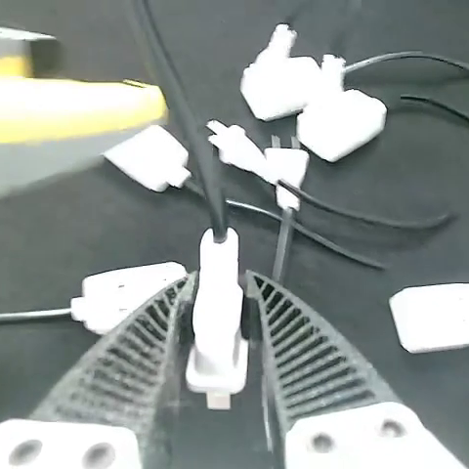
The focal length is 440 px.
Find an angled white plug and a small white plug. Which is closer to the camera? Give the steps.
Angled white plug: pixel (447, 317), depth ≈ 23.3 cm
Small white plug: pixel (149, 156), depth ≈ 25.8 cm
Compare the depths: 23.3 < 25.8
Closer to the camera: angled white plug
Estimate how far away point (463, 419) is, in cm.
23.0
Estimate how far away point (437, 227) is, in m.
0.28
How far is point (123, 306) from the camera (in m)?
0.22
